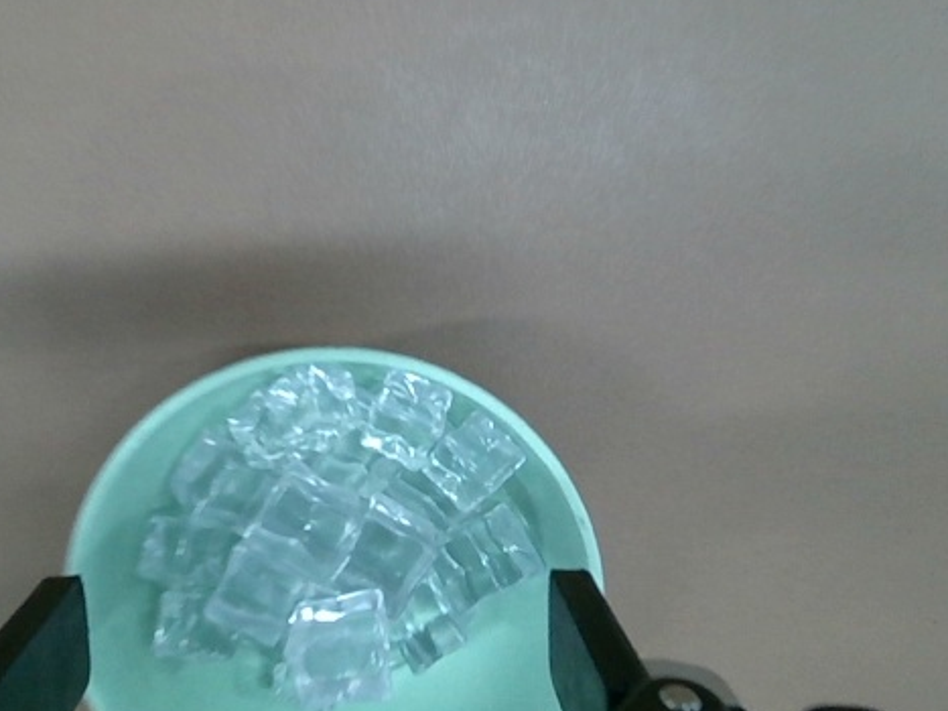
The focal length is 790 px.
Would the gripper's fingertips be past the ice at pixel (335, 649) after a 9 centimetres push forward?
Yes
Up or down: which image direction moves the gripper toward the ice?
Down
